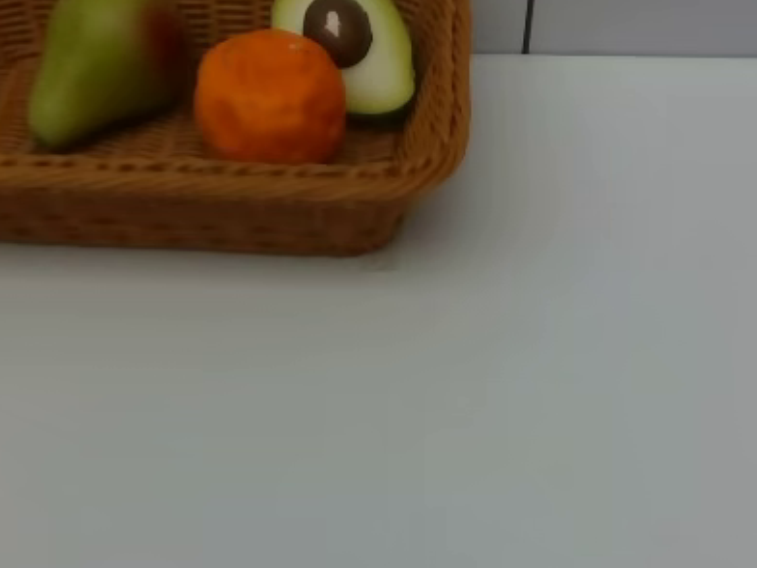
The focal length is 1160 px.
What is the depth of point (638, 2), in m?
0.636
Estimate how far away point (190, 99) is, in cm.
61.8
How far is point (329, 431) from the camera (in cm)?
48.8
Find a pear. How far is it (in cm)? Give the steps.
Position in the image: (114, 64)
Edge pixels: (37, 77), (178, 18)
Size in pixels = √((178 − 37)² + (77 − 18)²) = 153 px
True size ≈ 7.6 cm
Distance = focal length × true size ÷ size in pixels = 1160 × 7.6 ÷ 153 = 57.6 cm
